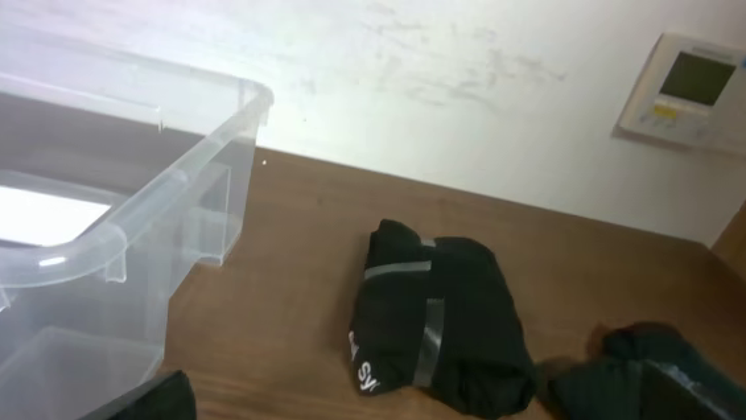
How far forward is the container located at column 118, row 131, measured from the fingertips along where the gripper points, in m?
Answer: 0.324
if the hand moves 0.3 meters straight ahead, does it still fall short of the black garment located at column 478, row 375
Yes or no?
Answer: no
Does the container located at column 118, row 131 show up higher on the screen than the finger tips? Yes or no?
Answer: yes
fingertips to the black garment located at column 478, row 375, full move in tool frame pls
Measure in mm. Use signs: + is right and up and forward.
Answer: (53, -132, 150)
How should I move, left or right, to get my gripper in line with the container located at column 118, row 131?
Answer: left
